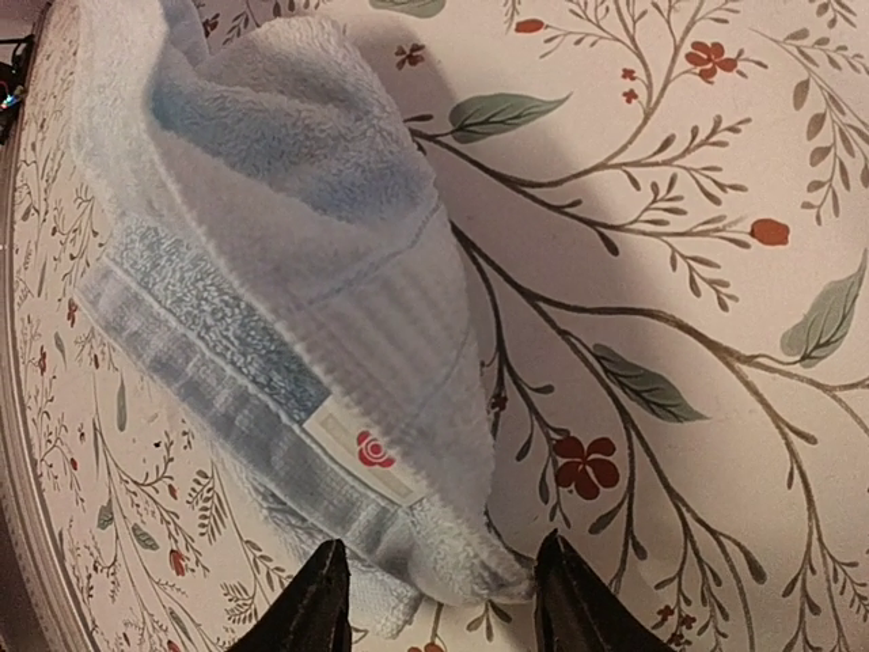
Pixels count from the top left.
Q: In the gripper's camera frame: up or down to point at the white floral-patterned table sheet located at (649,163)?
A: Up.
Q: The white floral-patterned table sheet located at (649,163) is to the right of the end effector, true? Write 1 for yes and 0 for no.
A: 1
Q: How far forward until the jaws are level with the white floral-patterned table sheet located at (649,163)?
A: 4.1 centimetres.
